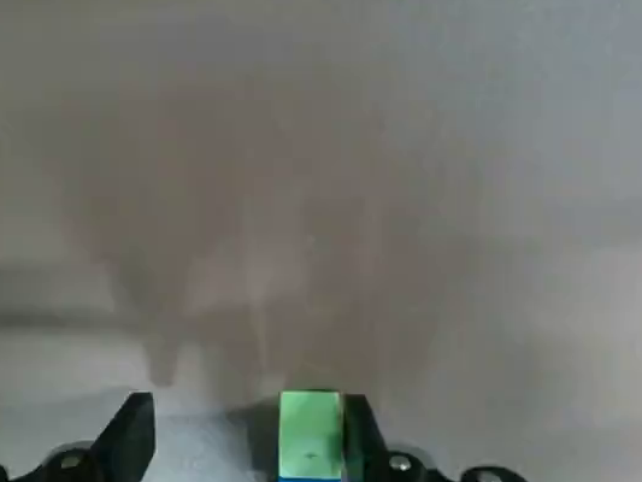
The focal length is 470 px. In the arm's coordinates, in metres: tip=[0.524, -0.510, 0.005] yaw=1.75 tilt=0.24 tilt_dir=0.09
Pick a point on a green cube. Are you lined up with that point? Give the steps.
Green cube: at (311, 433)
Going straight down, the gripper lands at: (251, 407)
Error right in the image: about 0.021 m
Error up in the image: about -0.004 m
Image right, in the arm's axes = (cos(yaw), sin(yaw)) = (cos(1.75), sin(1.75)) = (-0.178, 0.984)
Image up, in the arm's axes = (-sin(yaw), cos(yaw)) = (-0.984, -0.178)
Move = error right * image right + error up * image up = 0.021 * (-0.178, 0.984) + (-0.004) * (-0.984, -0.178) = (0.000, 0.021) m
Target = tip + move = (0.524, -0.510) + (0.000, 0.021) = (0.524, -0.489) m
Length of the move = sqrt(0.000^2 + 0.021^2) = 0.021 m
Lined up (within 0.02 m)? 0.021 >= 0.02, so no
